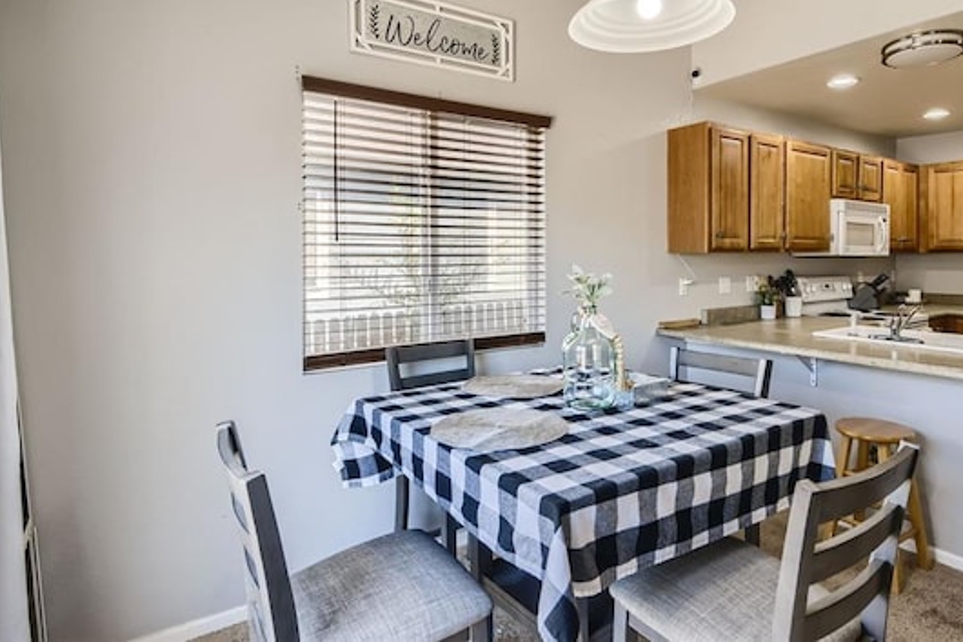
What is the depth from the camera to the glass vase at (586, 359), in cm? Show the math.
Edges: (589, 308), (591, 410)
Actual span across the view ≈ 34.5 cm
Span in the image = √((591 − 589)² + (410 − 308)²) = 102 px
Focal length ≈ 580 px
Depth = focal length × actual span ÷ span in the image = 580 × 34.5 ÷ 102 = 196.2 cm
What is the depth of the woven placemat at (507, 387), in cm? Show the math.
Edges: (463, 386), (564, 386)
Actual span across the view ≈ 37.2 cm
Span in the image = 564 − 463 = 101 px
Depth = focal length × actual span ÷ span in the image = 580 × 37.2 ÷ 101 = 213.6 cm
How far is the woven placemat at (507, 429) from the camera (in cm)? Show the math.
Edges: (431, 429), (568, 429)
Actual span across the view ≈ 38.2 cm
Span in the image = 568 − 431 = 137 px
Depth = focal length × actual span ÷ span in the image = 580 × 38.2 ÷ 137 = 161.7 cm
